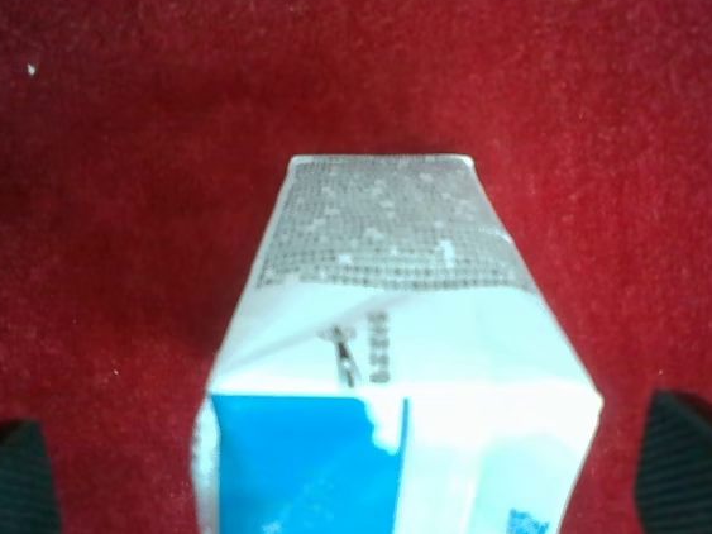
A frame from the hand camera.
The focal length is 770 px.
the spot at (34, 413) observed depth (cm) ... 20.0
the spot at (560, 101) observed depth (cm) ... 17.3
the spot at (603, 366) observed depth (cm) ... 19.6
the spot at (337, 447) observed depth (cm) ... 8.0
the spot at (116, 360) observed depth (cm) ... 19.5
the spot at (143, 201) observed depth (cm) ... 18.1
